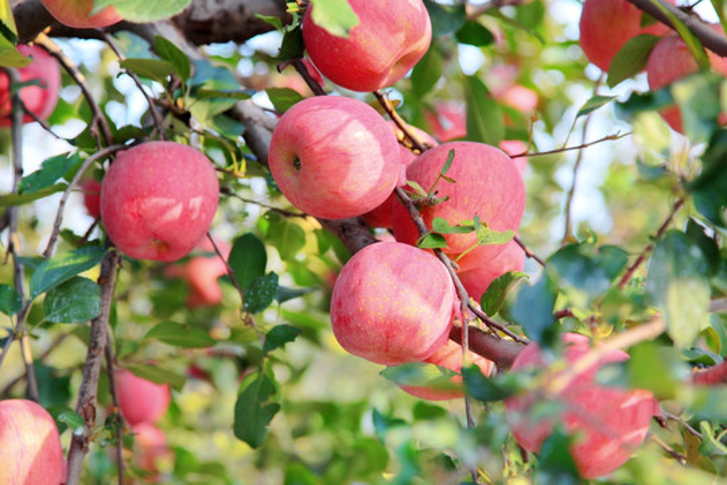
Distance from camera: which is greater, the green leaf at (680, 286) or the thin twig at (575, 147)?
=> the thin twig
